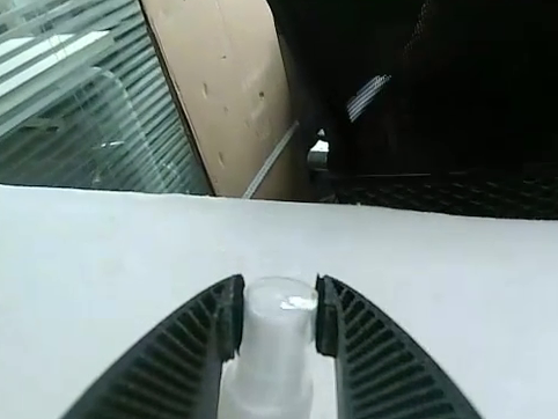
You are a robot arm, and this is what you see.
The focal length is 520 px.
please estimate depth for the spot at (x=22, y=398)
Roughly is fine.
About 34 centimeters from the camera.
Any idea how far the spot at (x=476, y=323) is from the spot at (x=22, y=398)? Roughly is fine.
Approximately 29 centimeters.
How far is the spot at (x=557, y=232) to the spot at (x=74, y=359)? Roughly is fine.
Around 35 centimeters.
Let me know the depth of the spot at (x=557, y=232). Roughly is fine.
Roughly 36 centimeters from the viewpoint.
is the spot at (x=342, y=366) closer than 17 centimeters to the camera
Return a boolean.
true
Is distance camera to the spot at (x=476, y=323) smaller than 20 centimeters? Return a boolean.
false
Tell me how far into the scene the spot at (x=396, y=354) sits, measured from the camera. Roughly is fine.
The depth is 10 centimeters.
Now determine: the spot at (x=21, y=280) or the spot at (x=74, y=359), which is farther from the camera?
I think the spot at (x=21, y=280).
